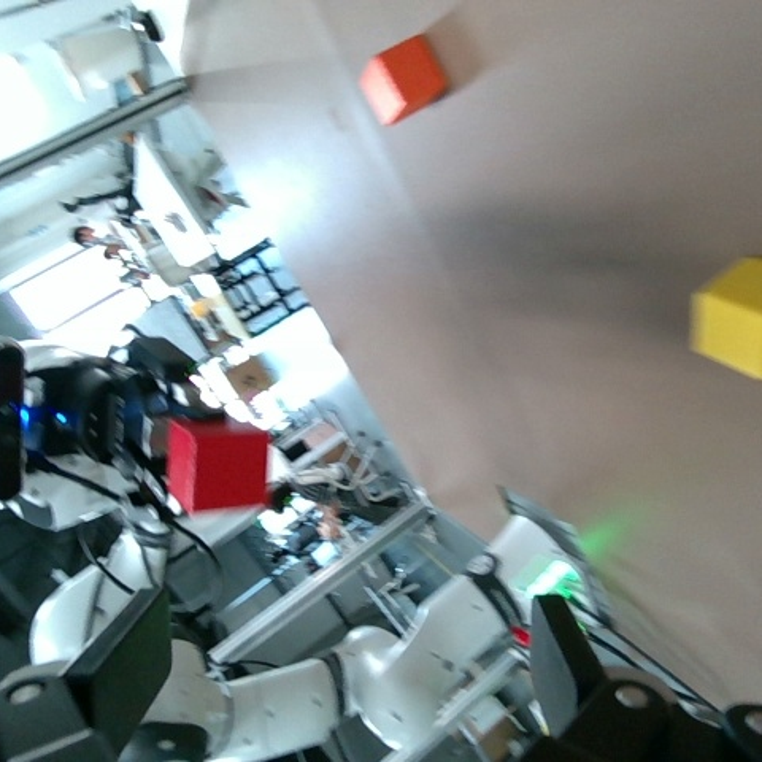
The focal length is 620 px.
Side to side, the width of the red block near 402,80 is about 7.2cm.
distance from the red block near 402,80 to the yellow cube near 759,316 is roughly 35.8cm
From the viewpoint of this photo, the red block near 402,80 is 53.4cm away.
